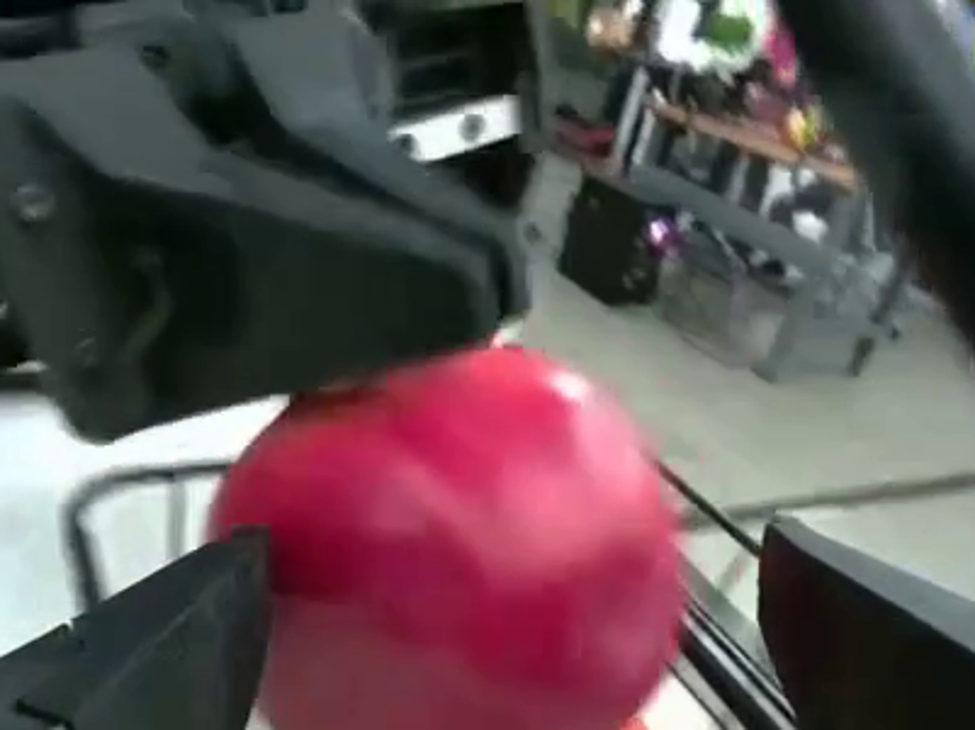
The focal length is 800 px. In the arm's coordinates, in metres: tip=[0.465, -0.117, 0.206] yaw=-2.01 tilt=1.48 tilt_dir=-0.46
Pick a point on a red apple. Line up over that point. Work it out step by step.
Red apple: at (453, 570)
Where the gripper would land: (537, 569)
Error right in the picture ≈ -0.012 m
Error up in the picture ≈ -0.006 m
Picture right, in the arm's axes = (cos(yaw), sin(yaw)) = (cos(-2.01), sin(-2.01)) = (-0.425, -0.905)
Picture up, in the arm's axes = (-sin(yaw), cos(yaw)) = (0.905, -0.425)
Move = error right * picture right + error up * picture up = -0.012 * (-0.425, -0.905) + (-0.006) * (0.905, -0.425) = (0.000, 0.013) m
New position = tip + move = (0.465, -0.117) + (0.000, 0.013) = (0.465, -0.104) m
Distance to move = sqrt(0.000^2 + 0.013^2) = 0.013 m
Lined up before the move (within 0.02 m)? 0.013 < 0.02, so yes
